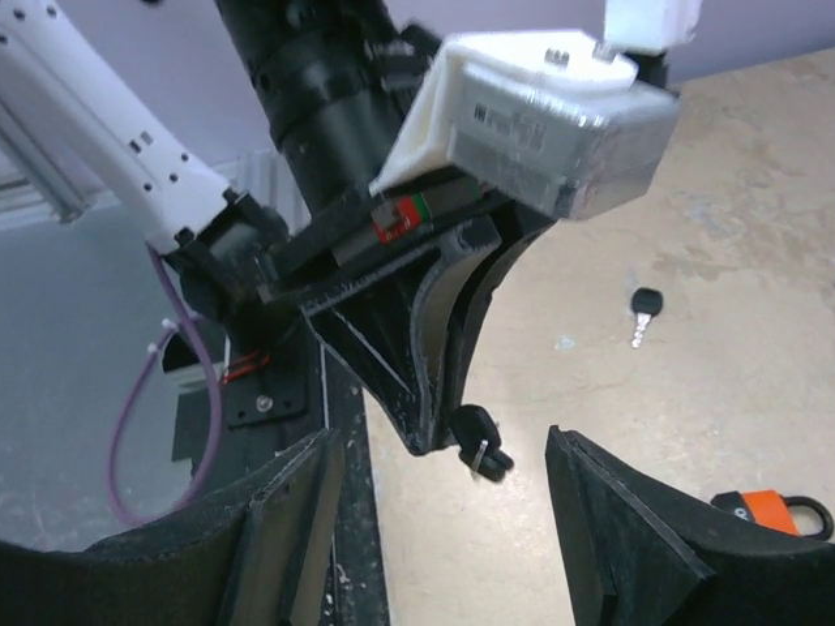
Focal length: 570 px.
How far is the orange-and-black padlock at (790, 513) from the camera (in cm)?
36.7
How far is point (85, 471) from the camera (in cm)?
47.4
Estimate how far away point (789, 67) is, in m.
0.695
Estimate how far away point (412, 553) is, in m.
0.406
